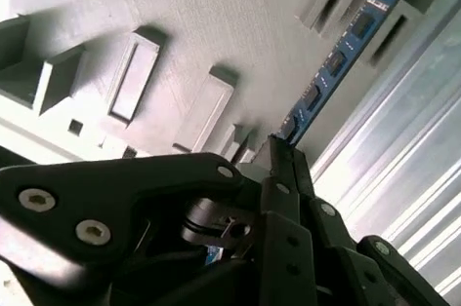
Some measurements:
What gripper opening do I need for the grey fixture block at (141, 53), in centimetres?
1.7 centimetres

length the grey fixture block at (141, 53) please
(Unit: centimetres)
5.6 centimetres

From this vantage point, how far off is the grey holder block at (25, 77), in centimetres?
22.3 centimetres

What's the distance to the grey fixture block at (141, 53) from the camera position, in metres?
0.218 metres

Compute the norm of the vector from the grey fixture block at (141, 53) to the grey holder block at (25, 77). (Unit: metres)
0.070 metres

